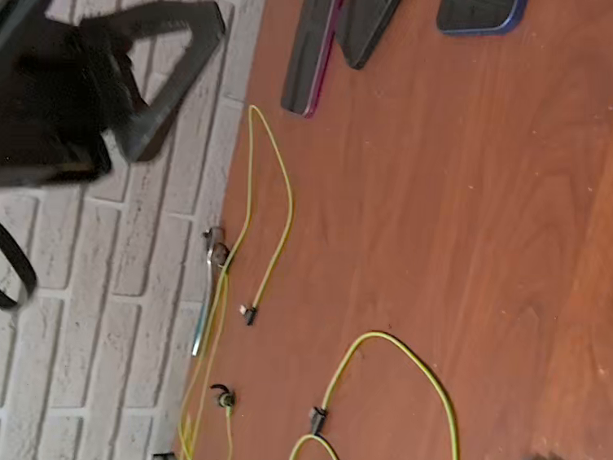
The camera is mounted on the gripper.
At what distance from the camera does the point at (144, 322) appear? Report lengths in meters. Roughly 0.740 m.
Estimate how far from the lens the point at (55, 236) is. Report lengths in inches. Close to 26.9 in.
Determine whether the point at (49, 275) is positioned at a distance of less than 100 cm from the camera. Yes.
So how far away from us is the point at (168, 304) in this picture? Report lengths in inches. Depth: 29.5 in.
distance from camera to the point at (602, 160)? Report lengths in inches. It's about 9.2 in away.
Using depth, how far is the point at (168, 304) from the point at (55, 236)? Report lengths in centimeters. Around 15.9 cm, point to point.
